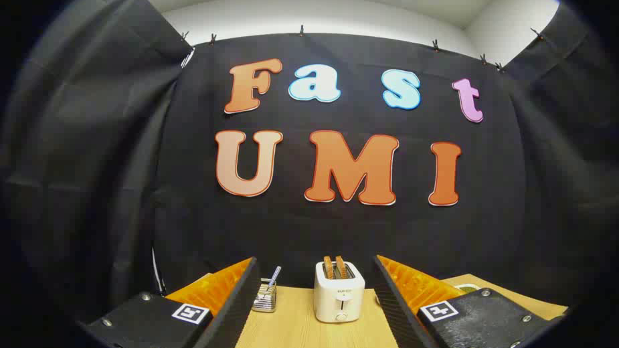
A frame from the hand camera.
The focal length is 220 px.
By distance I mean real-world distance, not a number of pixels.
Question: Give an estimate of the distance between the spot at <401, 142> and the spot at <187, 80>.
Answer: roughly 43.2 in

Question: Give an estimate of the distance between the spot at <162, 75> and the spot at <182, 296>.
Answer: roughly 49.4 in

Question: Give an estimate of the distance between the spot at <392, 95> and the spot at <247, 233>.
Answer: roughly 35.3 in

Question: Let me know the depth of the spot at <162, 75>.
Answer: Maybe 33.9 in.

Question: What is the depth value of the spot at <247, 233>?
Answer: Depth: 31.2 in.

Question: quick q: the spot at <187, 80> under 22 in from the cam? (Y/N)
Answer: N

